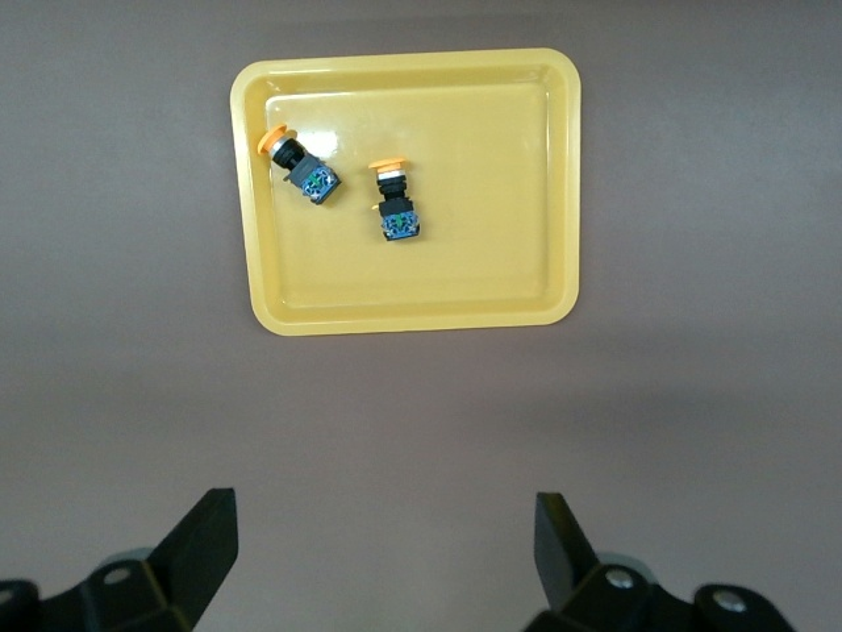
Estimate how much forward motion is left before the fingertips come level with the tray @ (483, 121). Report lengths in cm. Number only.
37.4
Along the gripper's own up/down axis, how far is the tray @ (483, 121) from the gripper's pointing line? Report lengths in cm.
up by 21.5
How far do the fingertips need to slide left or right to match up with the tray @ (483, 121)? Report lengths in cm.
right by 7.4
